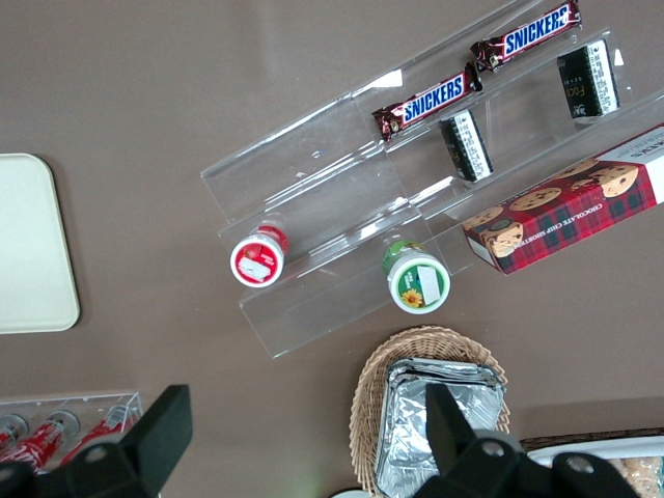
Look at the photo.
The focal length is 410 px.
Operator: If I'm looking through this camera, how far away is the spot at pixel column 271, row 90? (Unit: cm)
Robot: 54.6 centimetres
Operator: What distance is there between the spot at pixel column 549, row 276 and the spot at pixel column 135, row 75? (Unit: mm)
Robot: 639 millimetres
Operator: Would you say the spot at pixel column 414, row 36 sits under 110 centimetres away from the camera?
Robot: yes
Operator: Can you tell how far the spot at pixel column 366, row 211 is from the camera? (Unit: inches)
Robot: 23.0 inches
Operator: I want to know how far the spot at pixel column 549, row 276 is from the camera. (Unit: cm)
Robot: 61.3 centimetres
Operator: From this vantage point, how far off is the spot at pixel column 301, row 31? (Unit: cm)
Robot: 53.2 centimetres
